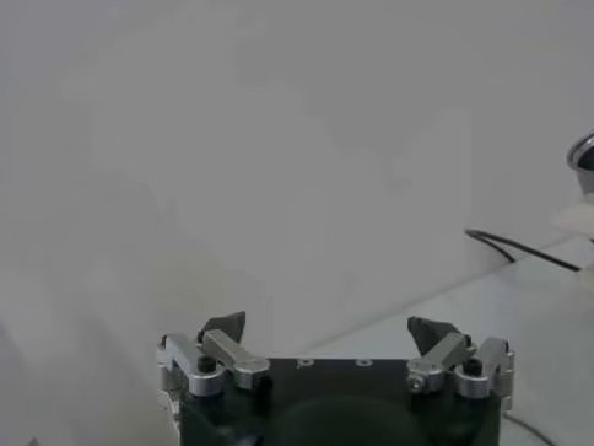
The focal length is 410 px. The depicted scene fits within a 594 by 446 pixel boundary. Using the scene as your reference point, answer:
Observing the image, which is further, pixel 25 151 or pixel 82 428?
pixel 82 428

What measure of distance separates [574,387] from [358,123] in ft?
1.434

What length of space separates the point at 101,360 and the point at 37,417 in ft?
0.434

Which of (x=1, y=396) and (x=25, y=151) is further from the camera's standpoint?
(x=25, y=151)

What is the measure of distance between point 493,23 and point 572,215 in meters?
0.426

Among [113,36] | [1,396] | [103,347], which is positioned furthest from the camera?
[103,347]

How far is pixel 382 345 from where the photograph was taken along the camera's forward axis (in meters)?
0.632

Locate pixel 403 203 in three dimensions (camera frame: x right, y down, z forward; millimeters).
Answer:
(175, -32, 660)

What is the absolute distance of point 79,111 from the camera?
1.942 feet

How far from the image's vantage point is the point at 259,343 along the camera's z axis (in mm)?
691

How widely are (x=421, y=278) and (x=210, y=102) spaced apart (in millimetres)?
447

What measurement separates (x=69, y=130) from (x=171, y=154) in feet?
0.486

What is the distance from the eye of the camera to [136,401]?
0.697 metres

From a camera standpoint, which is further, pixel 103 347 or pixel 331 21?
pixel 103 347

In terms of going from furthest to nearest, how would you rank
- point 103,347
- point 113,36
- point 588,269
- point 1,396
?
1. point 103,347
2. point 113,36
3. point 1,396
4. point 588,269

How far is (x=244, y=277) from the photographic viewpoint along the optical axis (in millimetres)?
663

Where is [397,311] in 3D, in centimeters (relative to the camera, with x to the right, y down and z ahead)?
(17.5, 15.4, 69.9)

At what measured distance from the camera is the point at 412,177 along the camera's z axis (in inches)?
25.69

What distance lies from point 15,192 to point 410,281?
637mm

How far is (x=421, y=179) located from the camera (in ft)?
2.148

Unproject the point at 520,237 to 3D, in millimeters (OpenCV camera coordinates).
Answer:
(390, 26, 689)

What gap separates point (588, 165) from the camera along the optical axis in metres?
0.373

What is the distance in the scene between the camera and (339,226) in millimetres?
659
